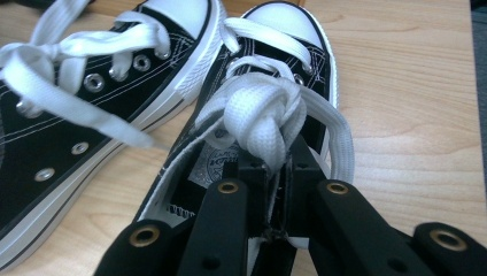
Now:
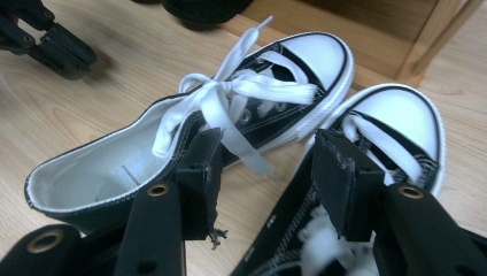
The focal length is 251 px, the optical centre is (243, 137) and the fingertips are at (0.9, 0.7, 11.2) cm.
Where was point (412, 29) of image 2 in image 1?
out of view
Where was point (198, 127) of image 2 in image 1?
[14, 102]
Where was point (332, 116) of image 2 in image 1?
[210, 65]
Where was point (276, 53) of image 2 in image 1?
[131, 12]
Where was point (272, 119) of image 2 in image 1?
[137, 81]
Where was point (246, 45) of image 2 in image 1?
[74, 1]
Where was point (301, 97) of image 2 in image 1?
[143, 38]
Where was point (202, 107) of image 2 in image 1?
[5, 77]
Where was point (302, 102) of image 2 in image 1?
[146, 46]
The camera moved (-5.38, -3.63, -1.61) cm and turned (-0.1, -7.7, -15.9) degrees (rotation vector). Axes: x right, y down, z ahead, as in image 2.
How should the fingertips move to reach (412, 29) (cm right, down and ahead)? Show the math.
Same point in image 1: out of view, so can't triangulate
Depth ~ 25.7 cm
Right of the camera ~ 17.6 cm
Down from the camera ~ -11.2 cm
Offset = (right, down, depth) - fingertips = (17.6, -11.2, 25.7) - (0.9, 0.7, 11.2) = (16.7, -11.9, 14.5) cm
Between the fingers? no
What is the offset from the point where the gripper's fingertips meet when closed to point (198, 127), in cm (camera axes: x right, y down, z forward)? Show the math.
Same point in image 1: (14, 102)
Lens distortion: small
With the camera's turn undone = (14, 102) rotated by (0.1, 7.7, 15.9) degrees = (85, 54)
Parallax in x = 85 - 198 = -113 px
Pixels from centre = 85 - 243 = -158 px
Depth = (focal length * move right - pixels from centre * move ahead) / parallax = (251 * (-5.38) - (-158) * (-1.61)) / (-113) = (-1350.38 - 254.38) / (-113) = -1604.76 / (-113) = 14.2 cm
Right of the camera = (x - centre x) * depth / focal length = (198 - 243) * 14.2 / 251 = -2.5 cm
Down from the camera = (y - centre y) * depth / focal length = (127 - 137) * 14.2 / 251 = -0.6 cm
Offset = (right, down, depth) - fingertips = (-2.5, -0.6, 14.2) - (0.9, 0.7, 11.2) = (-3.4, -1.3, 3.0) cm
Between the fingers? no
